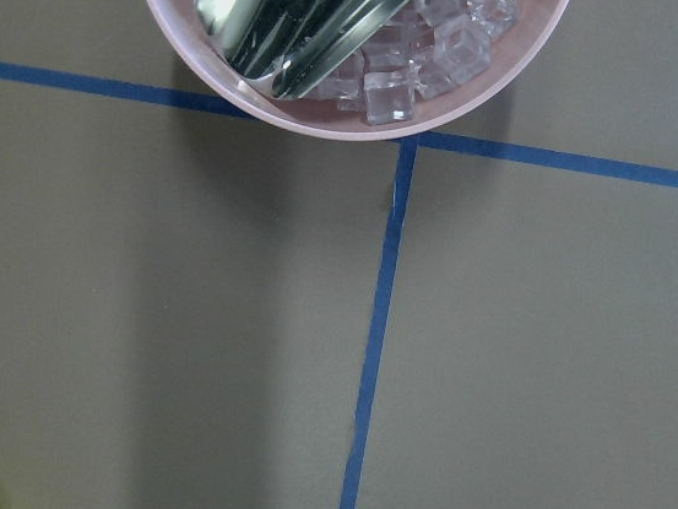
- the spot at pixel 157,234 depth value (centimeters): 35.6
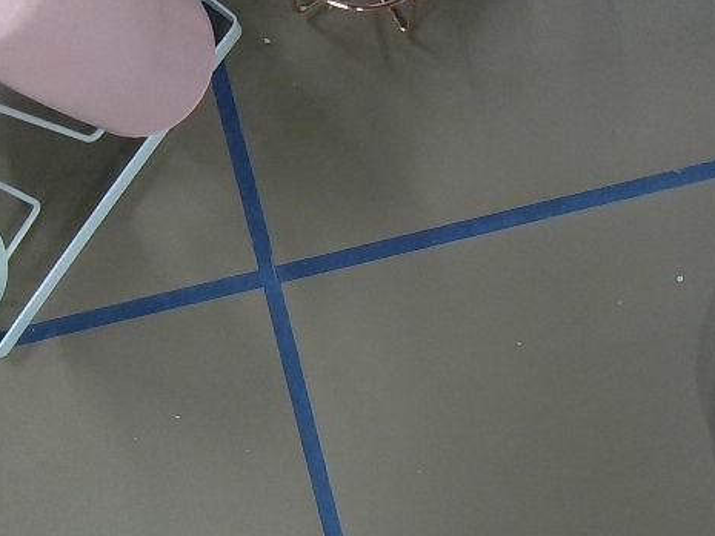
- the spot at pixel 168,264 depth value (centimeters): 37.0
